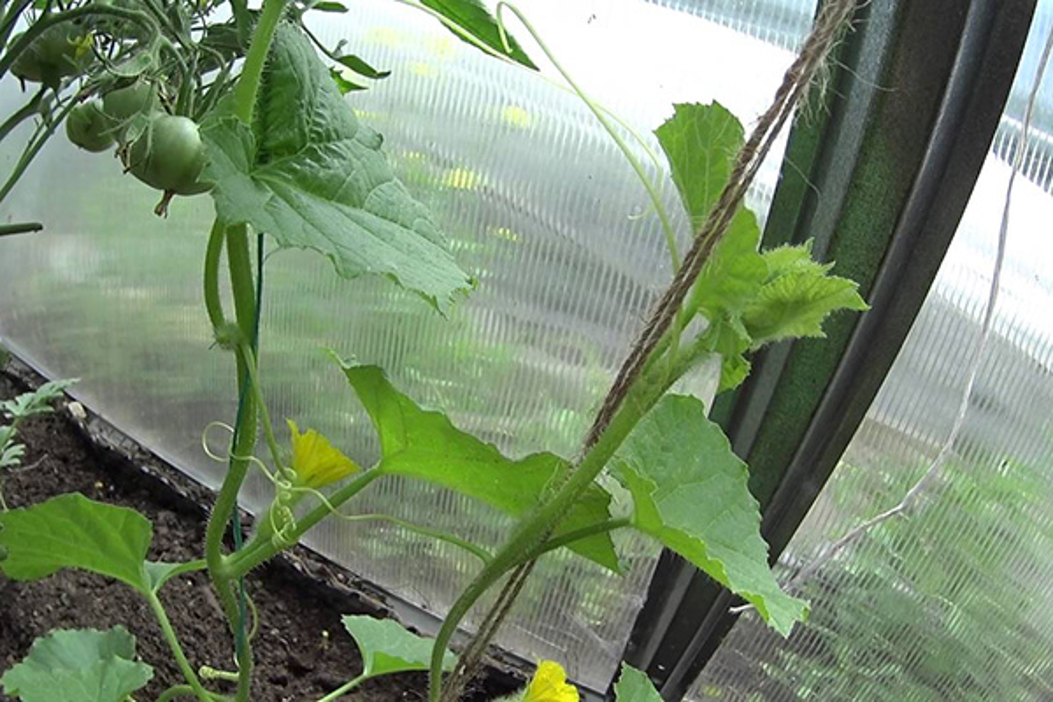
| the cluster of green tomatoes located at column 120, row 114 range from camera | 89.6cm |
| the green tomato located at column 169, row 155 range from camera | 84.6cm |
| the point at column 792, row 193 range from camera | 120.7cm |
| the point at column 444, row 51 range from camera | 130.9cm |
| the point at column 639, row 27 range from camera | 120.2cm |
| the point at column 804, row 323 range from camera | 91.8cm |
